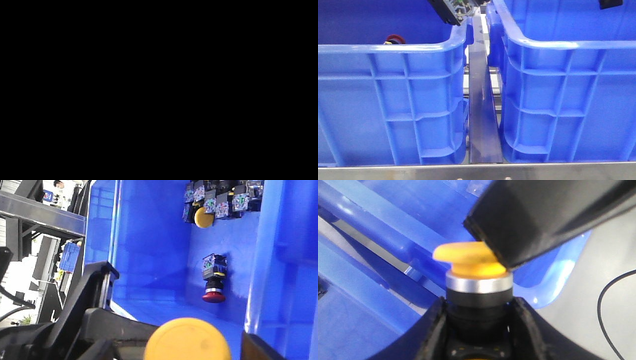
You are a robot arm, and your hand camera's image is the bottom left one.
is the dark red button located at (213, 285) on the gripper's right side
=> Yes.
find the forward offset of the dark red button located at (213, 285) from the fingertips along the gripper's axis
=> 14.8 inches.
